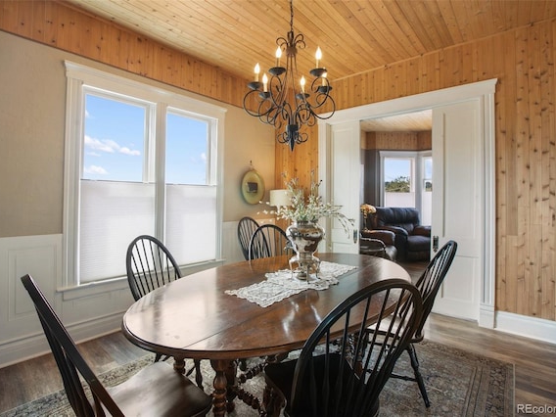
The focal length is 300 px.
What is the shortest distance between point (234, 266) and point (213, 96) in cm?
248

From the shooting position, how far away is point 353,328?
1.30 meters

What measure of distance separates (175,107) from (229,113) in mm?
848

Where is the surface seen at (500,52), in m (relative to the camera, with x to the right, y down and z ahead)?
(2.23, -1.57, 3.08)

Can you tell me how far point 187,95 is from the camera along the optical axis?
3.54 meters

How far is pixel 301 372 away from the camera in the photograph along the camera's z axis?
102 centimetres

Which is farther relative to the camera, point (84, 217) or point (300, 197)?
point (84, 217)

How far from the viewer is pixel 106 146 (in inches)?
113

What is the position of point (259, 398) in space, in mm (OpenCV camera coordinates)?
(-119, 1226, 1914)

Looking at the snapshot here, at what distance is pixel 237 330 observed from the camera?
124 cm

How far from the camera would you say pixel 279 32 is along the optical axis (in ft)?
9.74

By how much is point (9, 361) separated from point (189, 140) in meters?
2.68

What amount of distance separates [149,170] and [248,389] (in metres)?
2.37

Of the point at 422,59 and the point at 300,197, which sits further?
the point at 422,59

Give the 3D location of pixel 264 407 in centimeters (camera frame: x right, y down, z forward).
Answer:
(-7, 100, 149)

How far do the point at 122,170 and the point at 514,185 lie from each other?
3910 millimetres

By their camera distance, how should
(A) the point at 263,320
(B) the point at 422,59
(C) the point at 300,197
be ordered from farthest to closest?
(B) the point at 422,59 → (C) the point at 300,197 → (A) the point at 263,320

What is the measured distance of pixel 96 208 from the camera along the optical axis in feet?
9.12

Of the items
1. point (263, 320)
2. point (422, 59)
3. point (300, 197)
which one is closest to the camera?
point (263, 320)

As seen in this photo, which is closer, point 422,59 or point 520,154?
point 520,154

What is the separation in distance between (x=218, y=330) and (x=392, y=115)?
11.4 feet

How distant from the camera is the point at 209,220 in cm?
385

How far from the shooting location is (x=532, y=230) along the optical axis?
9.62ft
